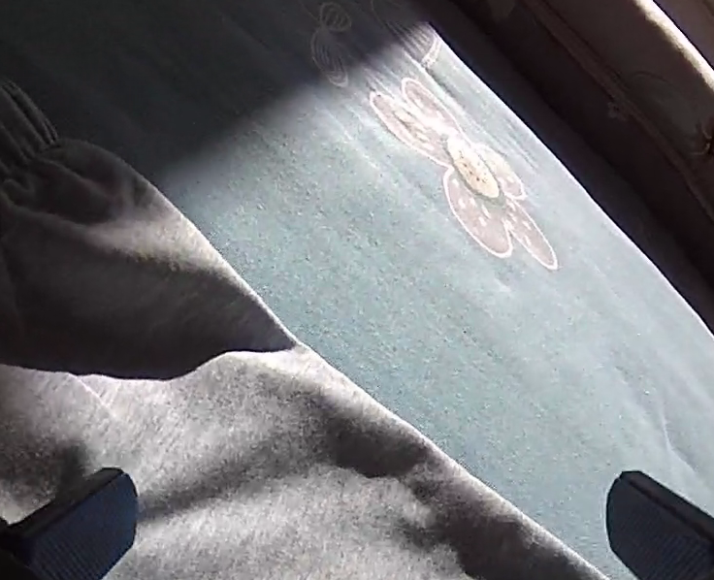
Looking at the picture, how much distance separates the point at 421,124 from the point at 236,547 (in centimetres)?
37.6

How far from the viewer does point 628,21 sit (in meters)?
0.868

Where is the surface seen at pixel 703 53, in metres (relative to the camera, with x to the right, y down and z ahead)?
(1.202, -0.830, 2.224)

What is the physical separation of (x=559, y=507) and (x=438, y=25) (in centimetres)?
58.0

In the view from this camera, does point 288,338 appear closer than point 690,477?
Yes

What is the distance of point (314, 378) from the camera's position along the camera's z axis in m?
0.226

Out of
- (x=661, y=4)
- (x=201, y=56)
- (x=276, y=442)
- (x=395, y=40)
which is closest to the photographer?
(x=276, y=442)

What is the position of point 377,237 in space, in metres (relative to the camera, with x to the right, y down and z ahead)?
(0.010, -0.025, 0.346)

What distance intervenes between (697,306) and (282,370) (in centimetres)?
68.9

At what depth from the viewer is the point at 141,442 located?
178 millimetres

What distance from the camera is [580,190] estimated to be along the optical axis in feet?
2.240

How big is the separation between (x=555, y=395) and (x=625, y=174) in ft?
2.110

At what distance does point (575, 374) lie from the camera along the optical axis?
403 millimetres

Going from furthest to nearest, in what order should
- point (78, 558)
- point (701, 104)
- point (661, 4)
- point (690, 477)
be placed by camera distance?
point (661, 4)
point (701, 104)
point (690, 477)
point (78, 558)

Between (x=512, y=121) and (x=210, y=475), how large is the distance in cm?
55.4

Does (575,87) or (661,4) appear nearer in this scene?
(575,87)

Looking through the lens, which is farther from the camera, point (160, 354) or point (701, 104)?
point (701, 104)

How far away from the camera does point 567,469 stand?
0.328m

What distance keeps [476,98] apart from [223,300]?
47.5 centimetres

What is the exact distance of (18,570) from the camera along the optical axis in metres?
0.078

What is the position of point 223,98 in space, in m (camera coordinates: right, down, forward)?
(-0.063, -0.090, 0.329)

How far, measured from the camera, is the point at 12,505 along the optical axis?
0.462ft

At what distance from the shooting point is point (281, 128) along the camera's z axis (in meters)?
0.345
